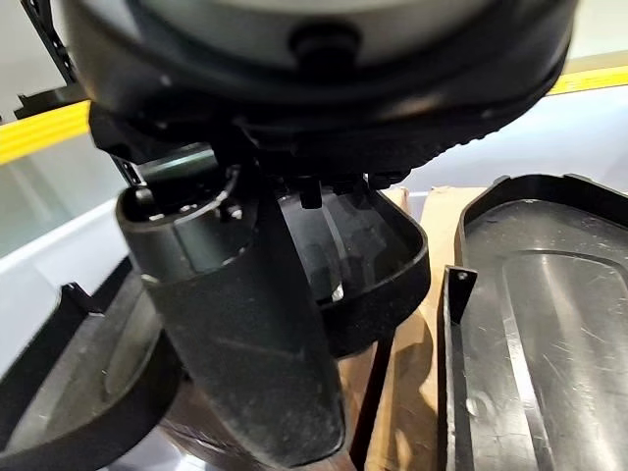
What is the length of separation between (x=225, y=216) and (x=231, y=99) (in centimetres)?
2.3

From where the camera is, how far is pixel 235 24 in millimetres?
46

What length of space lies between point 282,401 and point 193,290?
4.2 cm

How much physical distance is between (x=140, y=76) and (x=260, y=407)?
0.270 feet

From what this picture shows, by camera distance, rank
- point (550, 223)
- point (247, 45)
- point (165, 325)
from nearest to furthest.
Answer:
1. point (247, 45)
2. point (165, 325)
3. point (550, 223)

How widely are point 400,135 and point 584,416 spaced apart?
0.14m

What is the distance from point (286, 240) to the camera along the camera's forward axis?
0.249 ft

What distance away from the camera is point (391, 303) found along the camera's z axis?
106 millimetres

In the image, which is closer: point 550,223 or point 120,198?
point 120,198

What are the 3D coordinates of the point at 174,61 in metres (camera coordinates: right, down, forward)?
(-0.023, -0.030, 0.049)

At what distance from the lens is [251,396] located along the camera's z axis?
0.08 m

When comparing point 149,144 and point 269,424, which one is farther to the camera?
point 269,424

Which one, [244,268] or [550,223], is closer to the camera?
[244,268]

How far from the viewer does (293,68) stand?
52 millimetres

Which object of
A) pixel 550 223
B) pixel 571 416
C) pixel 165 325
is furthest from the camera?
pixel 550 223

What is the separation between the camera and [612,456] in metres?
0.10

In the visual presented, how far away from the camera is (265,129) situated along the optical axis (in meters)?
0.06

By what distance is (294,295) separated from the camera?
0.08 meters

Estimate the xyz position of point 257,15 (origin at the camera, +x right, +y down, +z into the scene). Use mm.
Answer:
(-9, -35, 46)

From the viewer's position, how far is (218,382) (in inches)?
3.07

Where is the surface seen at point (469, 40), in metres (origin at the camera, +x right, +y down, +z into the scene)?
(0.026, -0.034, 0.049)

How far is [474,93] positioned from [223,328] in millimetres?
73

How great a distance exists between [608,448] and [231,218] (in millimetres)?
155
